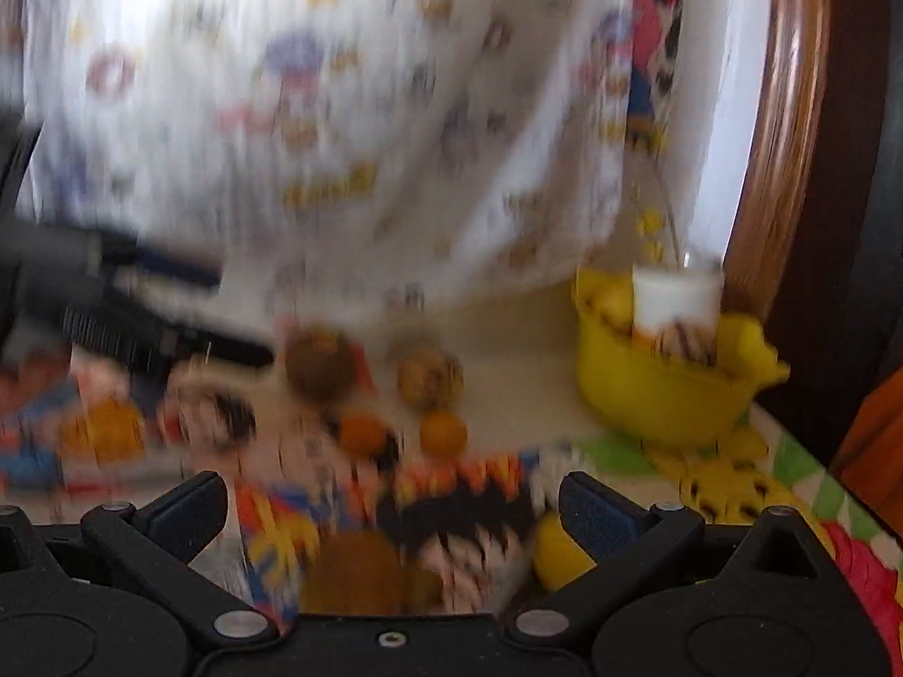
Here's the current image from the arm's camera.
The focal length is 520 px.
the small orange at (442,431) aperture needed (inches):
1.4
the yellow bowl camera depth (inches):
14.0
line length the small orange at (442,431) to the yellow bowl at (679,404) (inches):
7.4
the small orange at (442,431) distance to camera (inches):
14.4
